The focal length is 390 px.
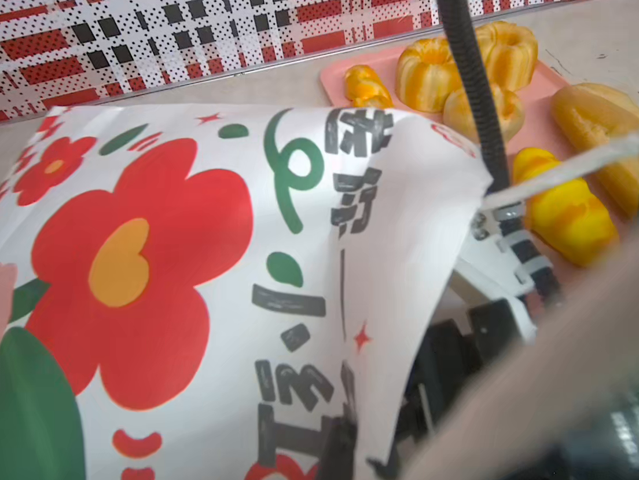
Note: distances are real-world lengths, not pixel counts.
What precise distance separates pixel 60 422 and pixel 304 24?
561mm

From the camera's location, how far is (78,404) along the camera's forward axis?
12.6cm

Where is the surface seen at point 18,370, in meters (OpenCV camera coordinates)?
(-0.094, 0.038, 0.135)

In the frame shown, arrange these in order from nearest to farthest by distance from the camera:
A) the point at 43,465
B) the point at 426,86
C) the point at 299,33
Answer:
1. the point at 43,465
2. the point at 426,86
3. the point at 299,33

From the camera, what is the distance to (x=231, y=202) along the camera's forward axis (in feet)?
0.489

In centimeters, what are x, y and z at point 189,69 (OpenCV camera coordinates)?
(-18.4, -23.1, 57.2)

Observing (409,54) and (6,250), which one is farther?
(409,54)

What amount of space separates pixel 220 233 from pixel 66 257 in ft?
0.197

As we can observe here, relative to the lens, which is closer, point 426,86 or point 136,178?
point 136,178

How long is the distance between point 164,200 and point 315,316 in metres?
0.076

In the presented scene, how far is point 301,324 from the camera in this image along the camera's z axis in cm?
12.7

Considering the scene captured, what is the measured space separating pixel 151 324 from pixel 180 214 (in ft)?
0.129

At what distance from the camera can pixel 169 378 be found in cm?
12.3

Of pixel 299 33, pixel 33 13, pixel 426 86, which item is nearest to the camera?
pixel 426 86

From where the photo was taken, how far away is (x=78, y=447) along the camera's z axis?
0.396 ft

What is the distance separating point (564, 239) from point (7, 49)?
2.122ft

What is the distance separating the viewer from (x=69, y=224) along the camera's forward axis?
0.165 m

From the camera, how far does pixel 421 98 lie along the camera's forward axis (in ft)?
1.391

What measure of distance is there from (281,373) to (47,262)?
0.329ft

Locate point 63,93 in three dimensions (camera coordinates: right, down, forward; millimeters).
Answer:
(-342, -187, 555)

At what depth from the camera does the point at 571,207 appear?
0.956 ft

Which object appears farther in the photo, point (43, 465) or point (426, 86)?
point (426, 86)

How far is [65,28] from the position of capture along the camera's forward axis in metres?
0.501
